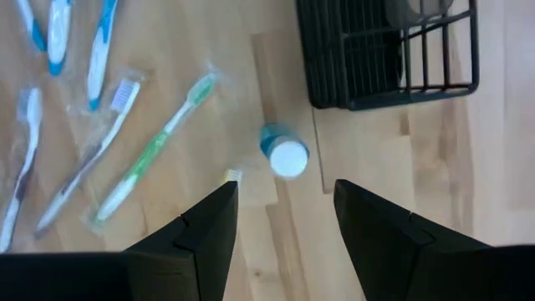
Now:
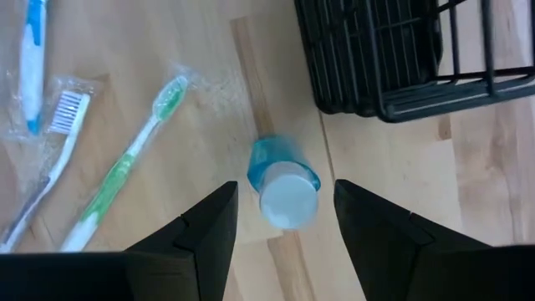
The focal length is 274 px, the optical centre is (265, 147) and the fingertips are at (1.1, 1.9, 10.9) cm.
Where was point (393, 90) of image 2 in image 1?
[366, 95]
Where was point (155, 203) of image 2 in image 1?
[182, 171]
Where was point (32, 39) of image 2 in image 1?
[101, 39]
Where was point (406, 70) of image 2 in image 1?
[377, 82]
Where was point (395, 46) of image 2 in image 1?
[370, 64]
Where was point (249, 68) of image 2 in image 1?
[262, 72]
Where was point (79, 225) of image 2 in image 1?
[122, 184]
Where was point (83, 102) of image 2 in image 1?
[135, 88]
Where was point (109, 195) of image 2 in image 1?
[147, 161]
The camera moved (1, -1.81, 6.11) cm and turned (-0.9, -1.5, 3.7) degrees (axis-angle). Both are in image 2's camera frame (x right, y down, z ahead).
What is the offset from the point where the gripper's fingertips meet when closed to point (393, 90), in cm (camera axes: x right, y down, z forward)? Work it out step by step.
In image 1: (366, 95)
Lens distortion: small
With the camera's turn undone = (366, 95) rotated by (0.9, 1.5, -3.7) degrees = (371, 83)
Shift in x = 371 - 393 = -22 px
Pixels from centre = 371 - 265 = 106 px
Depth = (focal length * move right - pixels from centre * move ahead) / shift = (274 * 1 - 106 * 6.11) / (-22) = (274 - 647.66) / (-22) = -373.66 / (-22) = 17.0 cm
Right of the camera = (x - centre x) * depth / focal length = (393 - 265) * 17.0 / 274 = 7.9 cm
Down from the camera = (y - centre y) * depth / focal length = (90 - 147) * 17.0 / 274 = -3.5 cm
Offset = (right, down, depth) - fingertips = (7.9, -3.5, 17.0) - (1.1, 1.9, 10.9) = (6.8, -5.4, 6.1) cm
Would the fingertips close on that exact spot? no
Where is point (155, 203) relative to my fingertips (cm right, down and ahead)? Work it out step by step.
In image 1: (182, 171)
Lens distortion: small
With the camera's turn undone = (182, 171) rotated by (0.9, 1.5, -3.7) degrees = (191, 172)
Shift in x = 191 - 155 = 36 px
Pixels from centre = 191 - 265 = -74 px
Depth = (focal length * move right - pixels from centre * move ahead) / shift = (274 * 1 - (-74) * 6.11) / 36 = (274 - (-452.14)) / 36 = 726.14 / 36 = 20.2 cm
Right of the camera = (x - centre x) * depth / focal length = (155 - 265) * 20.2 / 274 = -8.1 cm
Down from the camera = (y - centre y) * depth / focal length = (203 - 147) * 20.2 / 274 = 4.1 cm
Offset = (right, down, depth) - fingertips = (-8.1, 4.1, 20.2) - (1.1, 1.9, 10.9) = (-9.2, 2.2, 9.3) cm
Would the fingertips close on that exact spot? no
